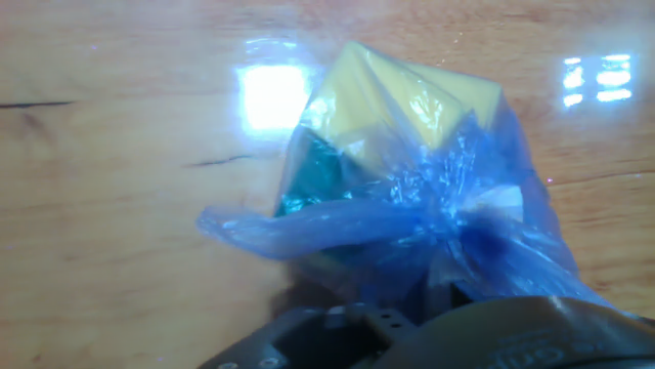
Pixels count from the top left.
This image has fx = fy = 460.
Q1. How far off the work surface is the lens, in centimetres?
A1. about 40.3 cm

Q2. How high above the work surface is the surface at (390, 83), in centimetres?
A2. about 8.3 cm

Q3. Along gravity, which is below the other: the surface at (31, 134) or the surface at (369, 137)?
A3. the surface at (31, 134)

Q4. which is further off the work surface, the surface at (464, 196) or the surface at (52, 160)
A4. the surface at (464, 196)

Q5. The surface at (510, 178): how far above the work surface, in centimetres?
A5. about 9.4 cm

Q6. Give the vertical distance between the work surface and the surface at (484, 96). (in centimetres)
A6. about 7.7 cm

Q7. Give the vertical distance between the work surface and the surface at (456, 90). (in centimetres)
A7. about 8.0 cm

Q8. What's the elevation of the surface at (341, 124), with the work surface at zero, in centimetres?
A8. about 7.6 cm

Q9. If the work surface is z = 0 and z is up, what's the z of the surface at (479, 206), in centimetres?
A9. about 11.8 cm

